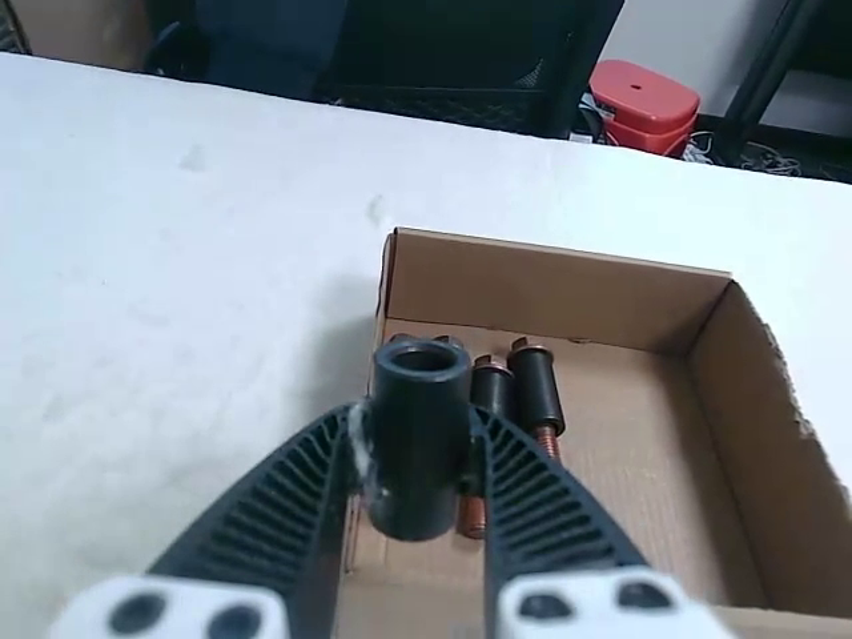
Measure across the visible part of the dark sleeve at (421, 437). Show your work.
True size ≈ 2.4 cm
Edge pixels: (351, 443), (472, 433)
Size in pixels = √((472 − 351)² + (443 − 433)²) = 121 px
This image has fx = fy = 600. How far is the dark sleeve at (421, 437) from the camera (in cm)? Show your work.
Distance from the camera = focal length × true size ÷ size in pixels = 600 × 2.4 ÷ 121 = 11.9 cm
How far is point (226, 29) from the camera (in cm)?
45.2
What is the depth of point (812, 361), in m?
0.319
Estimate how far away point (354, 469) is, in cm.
11.8
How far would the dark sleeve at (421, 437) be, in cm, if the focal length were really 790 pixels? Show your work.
Distance from the camera = focal length × true size ÷ size in pixels = 790 × 2.4 ÷ 121 = 15.7 cm
